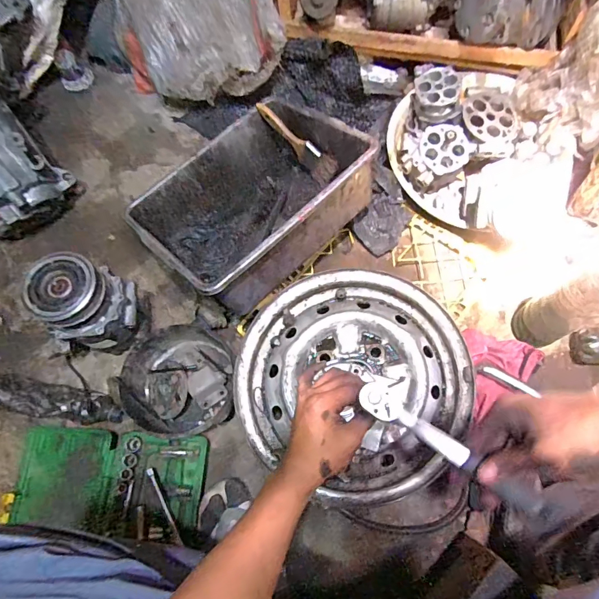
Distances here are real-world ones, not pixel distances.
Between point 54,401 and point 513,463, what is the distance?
0.733 m

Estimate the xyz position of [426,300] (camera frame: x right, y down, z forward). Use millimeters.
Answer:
(204, 4, 642)

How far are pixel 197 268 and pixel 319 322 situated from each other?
0.971ft

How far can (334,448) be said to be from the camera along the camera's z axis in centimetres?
40.3

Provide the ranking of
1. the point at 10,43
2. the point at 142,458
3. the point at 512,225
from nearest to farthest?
the point at 142,458, the point at 512,225, the point at 10,43

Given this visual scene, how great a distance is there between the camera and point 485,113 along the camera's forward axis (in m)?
0.796

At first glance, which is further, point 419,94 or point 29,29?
point 29,29

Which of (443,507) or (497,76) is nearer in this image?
(443,507)

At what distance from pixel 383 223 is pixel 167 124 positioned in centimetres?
55.9

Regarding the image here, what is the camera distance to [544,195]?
0.817m

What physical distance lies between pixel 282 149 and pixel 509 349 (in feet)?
1.973

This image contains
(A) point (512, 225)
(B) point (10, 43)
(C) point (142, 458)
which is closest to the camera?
(C) point (142, 458)

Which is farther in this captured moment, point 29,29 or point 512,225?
point 29,29

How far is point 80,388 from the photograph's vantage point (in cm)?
78.7

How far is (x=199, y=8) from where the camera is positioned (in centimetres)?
90.6

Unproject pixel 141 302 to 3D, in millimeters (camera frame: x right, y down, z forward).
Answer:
(-301, 9, 833)

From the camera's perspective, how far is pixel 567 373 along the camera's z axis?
2.311 ft

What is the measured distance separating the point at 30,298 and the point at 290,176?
51.1 centimetres

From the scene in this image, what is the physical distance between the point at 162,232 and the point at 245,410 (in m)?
0.404

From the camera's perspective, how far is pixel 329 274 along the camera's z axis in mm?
686

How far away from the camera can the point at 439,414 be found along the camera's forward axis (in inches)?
24.35

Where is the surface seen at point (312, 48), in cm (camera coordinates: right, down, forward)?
(3.2, -49.8, 87.4)

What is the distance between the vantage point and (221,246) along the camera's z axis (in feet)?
2.775
